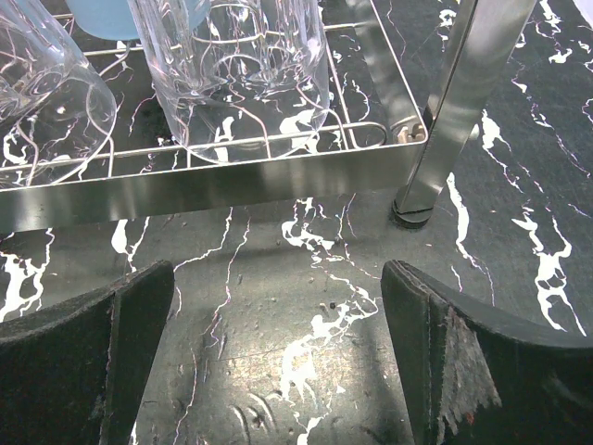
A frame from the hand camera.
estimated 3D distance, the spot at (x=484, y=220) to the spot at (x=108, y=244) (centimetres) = 21.7
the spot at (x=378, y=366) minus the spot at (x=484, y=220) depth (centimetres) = -3.5
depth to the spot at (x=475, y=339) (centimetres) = 7.7
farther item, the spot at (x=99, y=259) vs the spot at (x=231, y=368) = spot at (x=99, y=259)
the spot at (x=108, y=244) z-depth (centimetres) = 20.9
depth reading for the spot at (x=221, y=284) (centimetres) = 19.6
